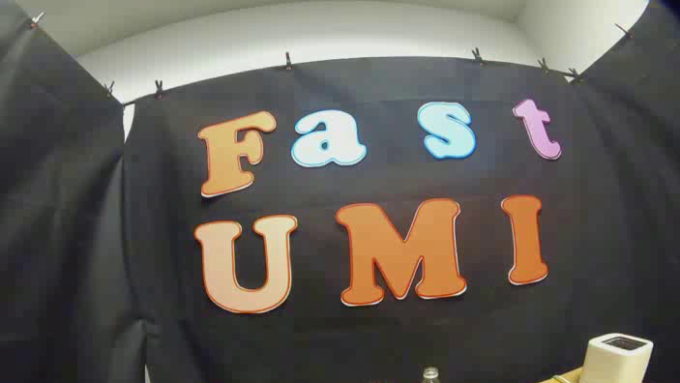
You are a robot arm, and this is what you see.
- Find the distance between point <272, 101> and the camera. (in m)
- Around 1.12 m
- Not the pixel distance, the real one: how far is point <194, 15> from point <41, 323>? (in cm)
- Around 205 cm
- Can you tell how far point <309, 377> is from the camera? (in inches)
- Around 30 in
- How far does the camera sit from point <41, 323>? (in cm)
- Around 41 cm
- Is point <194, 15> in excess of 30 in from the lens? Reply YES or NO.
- YES
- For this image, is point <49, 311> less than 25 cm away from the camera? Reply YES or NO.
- NO
